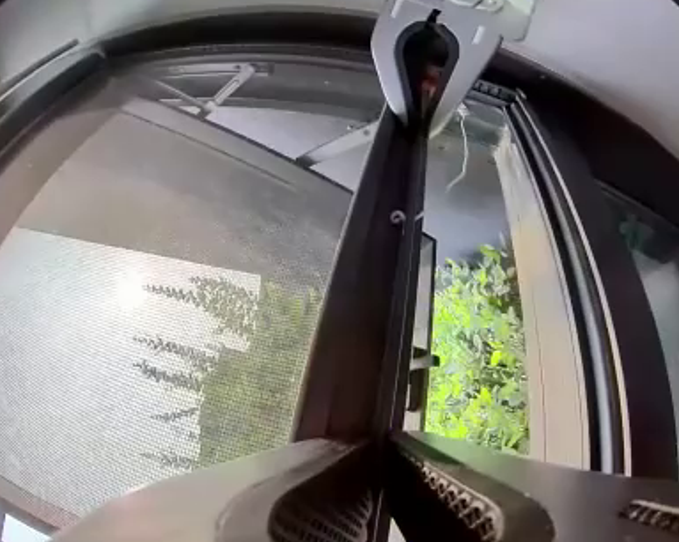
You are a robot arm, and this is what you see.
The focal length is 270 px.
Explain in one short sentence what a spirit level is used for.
A spirit level is used to check whether a surface is perfectly horizontal or vertical.
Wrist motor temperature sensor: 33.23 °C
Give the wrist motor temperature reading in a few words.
33.23 °C
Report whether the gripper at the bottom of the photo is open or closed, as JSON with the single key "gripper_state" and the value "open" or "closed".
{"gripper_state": "closed"}
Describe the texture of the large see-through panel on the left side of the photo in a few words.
fine mesh grid
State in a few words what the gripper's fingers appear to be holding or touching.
edge of a dark window frame
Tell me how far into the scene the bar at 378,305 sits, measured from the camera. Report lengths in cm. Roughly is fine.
12
